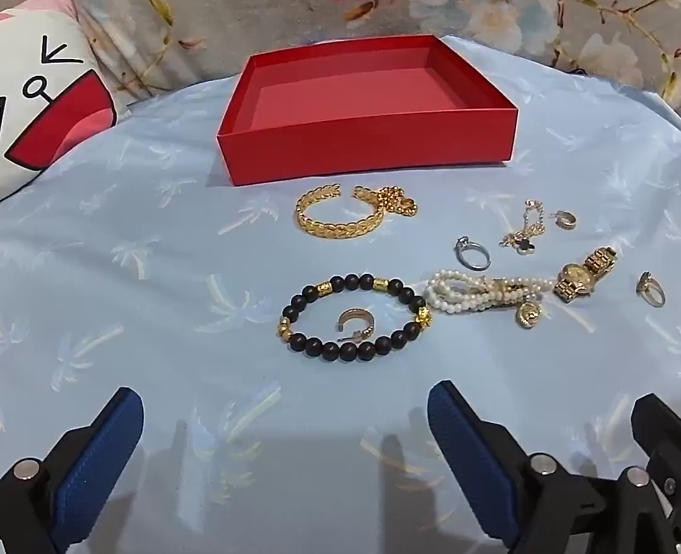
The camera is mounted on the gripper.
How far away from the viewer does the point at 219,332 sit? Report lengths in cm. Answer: 18.3 cm
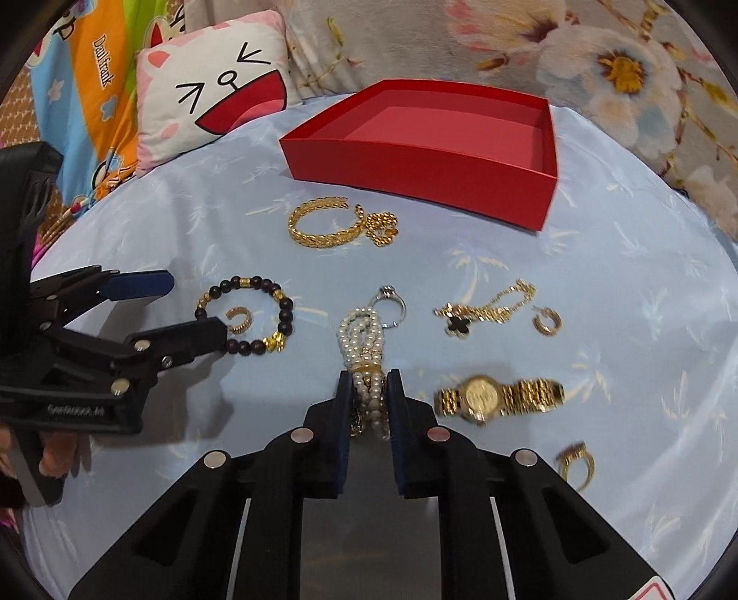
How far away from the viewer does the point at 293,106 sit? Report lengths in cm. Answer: 45.3 cm
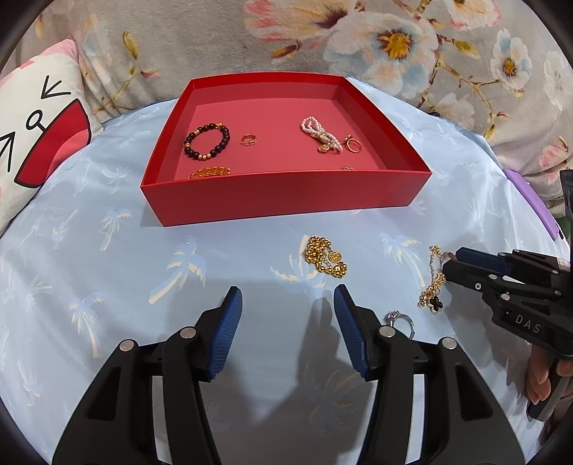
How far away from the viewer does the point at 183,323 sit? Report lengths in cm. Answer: 11.6 cm
